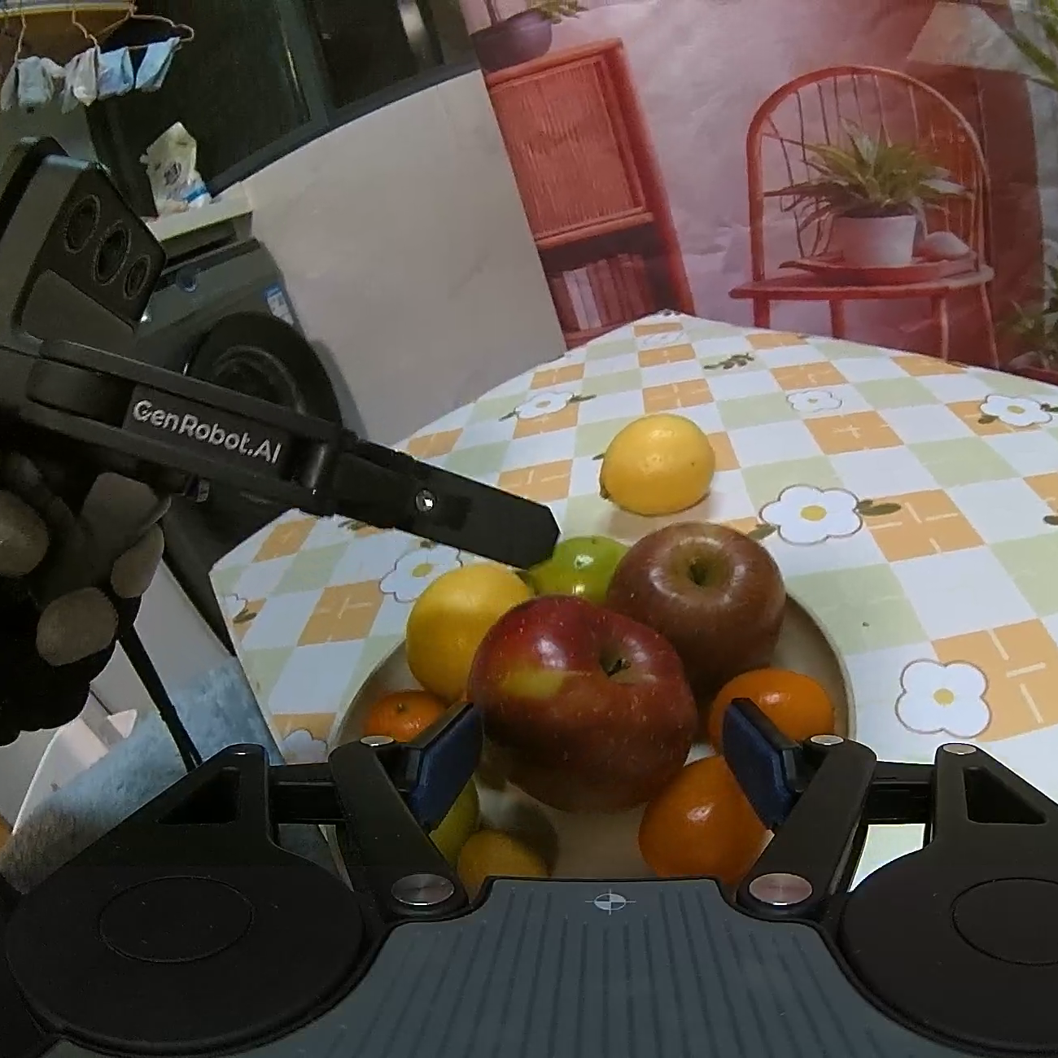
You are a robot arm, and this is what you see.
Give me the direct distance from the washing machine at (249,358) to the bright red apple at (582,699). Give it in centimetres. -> Approximately 122.2 cm
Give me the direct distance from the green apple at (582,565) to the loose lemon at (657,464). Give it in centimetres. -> Approximately 9.0 cm
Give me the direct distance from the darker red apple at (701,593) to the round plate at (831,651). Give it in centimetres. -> Approximately 5.0 cm
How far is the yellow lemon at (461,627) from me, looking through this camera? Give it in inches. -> Approximately 8.6 in
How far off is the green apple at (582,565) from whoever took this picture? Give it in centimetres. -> Approximately 24.5 cm
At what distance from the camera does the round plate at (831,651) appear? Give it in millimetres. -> Approximately 197 mm
